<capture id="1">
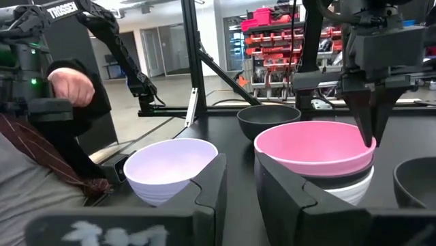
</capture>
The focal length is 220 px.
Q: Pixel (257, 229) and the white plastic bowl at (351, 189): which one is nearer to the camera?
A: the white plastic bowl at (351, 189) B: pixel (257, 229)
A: A
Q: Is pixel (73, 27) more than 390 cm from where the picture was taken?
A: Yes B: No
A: B
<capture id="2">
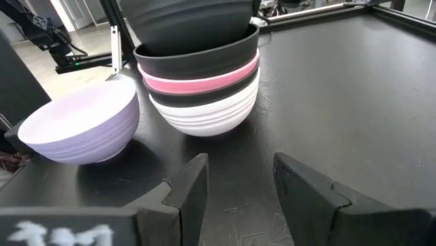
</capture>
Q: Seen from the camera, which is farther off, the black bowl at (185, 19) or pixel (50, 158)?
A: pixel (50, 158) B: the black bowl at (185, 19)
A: A
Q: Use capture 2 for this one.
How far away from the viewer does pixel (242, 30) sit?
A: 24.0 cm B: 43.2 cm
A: A
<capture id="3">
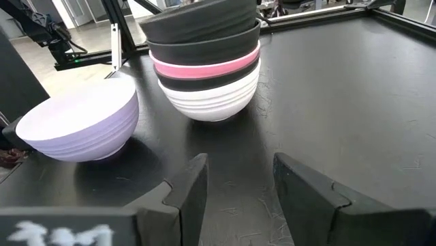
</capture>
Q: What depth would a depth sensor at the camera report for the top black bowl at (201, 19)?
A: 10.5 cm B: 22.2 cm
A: B
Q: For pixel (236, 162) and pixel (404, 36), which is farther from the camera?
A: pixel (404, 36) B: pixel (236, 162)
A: A
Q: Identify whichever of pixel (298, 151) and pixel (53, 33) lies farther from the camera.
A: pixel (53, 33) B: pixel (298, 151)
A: A
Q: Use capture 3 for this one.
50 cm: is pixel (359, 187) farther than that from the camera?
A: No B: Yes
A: A
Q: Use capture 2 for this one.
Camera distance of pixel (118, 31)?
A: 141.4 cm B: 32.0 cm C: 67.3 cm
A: C
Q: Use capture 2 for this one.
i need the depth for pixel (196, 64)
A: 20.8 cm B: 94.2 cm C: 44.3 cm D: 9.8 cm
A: A
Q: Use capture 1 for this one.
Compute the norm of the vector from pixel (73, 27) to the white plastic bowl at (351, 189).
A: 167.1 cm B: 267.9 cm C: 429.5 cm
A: B
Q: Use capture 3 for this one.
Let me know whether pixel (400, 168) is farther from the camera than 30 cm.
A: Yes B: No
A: B
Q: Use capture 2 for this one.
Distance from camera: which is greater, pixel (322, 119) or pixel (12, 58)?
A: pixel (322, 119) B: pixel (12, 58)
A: B
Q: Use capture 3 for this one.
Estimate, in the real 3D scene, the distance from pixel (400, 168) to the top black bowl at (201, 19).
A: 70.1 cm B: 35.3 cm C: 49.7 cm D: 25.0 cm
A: D
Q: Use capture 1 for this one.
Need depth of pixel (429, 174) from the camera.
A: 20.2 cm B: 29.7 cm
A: B
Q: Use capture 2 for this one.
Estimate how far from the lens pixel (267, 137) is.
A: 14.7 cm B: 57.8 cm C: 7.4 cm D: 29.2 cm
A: D
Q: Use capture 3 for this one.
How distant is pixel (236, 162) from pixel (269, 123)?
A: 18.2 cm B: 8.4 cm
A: B
